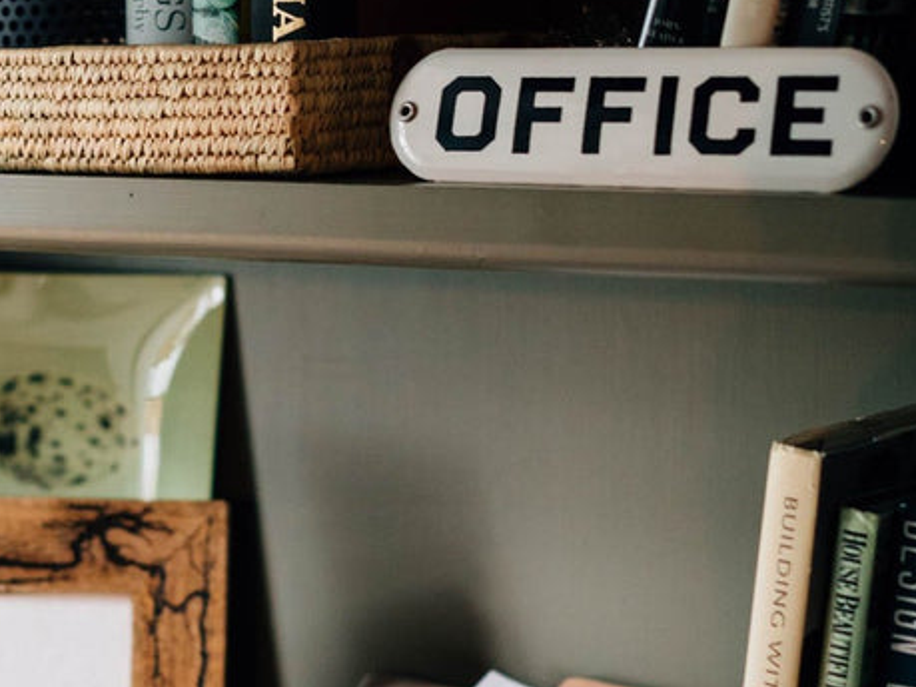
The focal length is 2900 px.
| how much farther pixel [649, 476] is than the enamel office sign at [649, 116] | 0.3 m |
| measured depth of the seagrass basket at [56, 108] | 1.3 m |
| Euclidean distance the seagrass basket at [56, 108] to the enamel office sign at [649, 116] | 0.3 m |
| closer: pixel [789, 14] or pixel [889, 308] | Pixel [789, 14] |
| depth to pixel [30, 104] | 1.3 m |
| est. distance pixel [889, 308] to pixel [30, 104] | 0.4 m |
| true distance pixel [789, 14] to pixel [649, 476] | 0.3 m |
